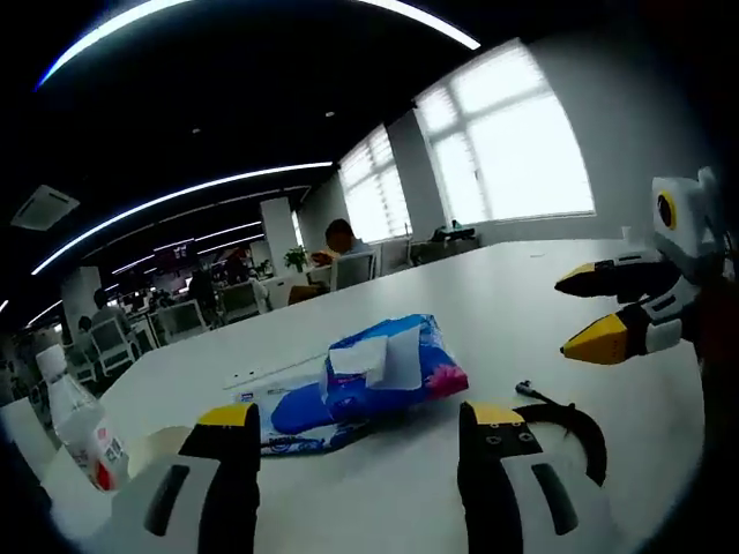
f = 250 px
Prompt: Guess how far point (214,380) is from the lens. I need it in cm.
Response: 39.9 cm

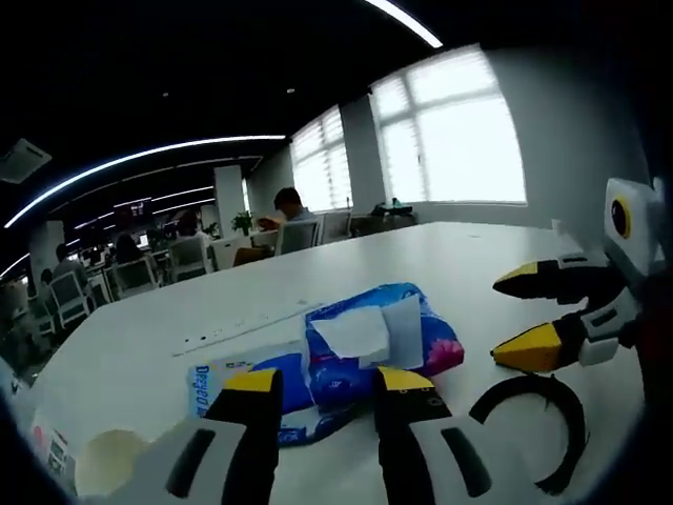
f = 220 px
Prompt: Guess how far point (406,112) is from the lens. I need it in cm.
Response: 216.3 cm

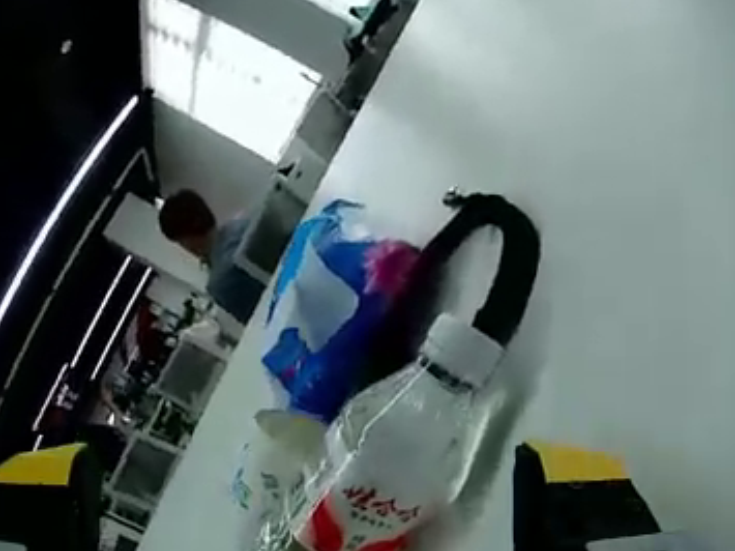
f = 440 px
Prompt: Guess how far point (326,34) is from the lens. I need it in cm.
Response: 268.7 cm

